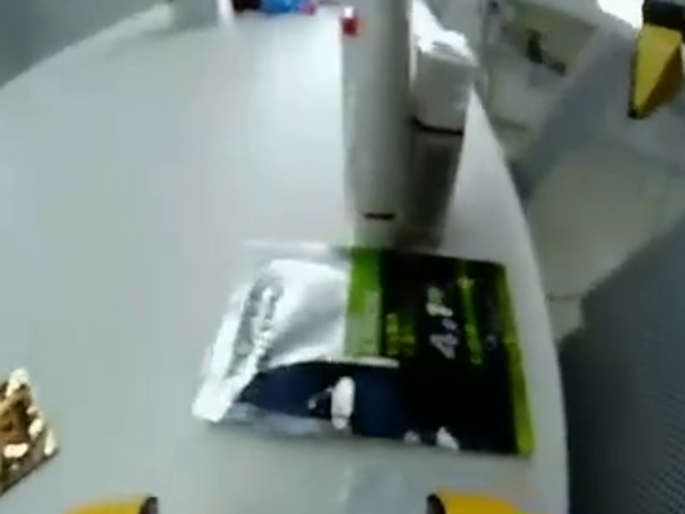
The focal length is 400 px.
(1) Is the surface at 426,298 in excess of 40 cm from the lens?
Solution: no
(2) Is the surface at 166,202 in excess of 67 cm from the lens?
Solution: no
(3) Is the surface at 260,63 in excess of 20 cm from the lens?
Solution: yes
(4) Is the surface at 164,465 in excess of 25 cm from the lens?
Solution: no
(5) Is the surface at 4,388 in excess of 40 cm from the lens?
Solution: no
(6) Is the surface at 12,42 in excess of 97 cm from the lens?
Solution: yes
